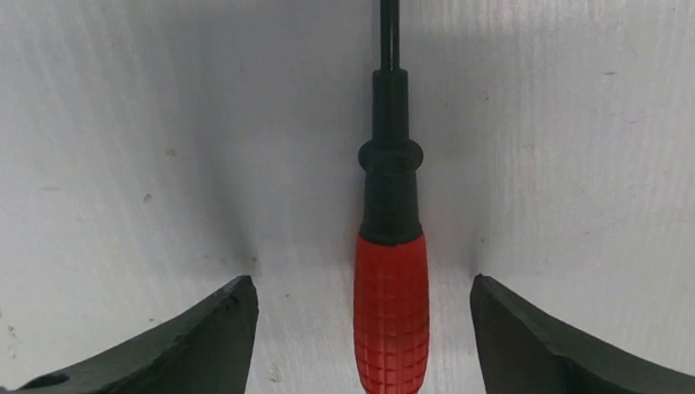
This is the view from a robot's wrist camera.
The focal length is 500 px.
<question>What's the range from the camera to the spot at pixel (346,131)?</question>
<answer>13.3 centimetres</answer>
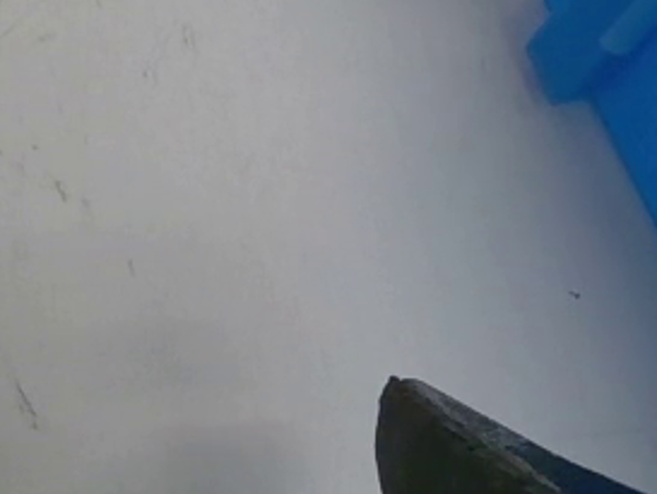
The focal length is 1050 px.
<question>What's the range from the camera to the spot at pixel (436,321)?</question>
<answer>21.9 centimetres</answer>
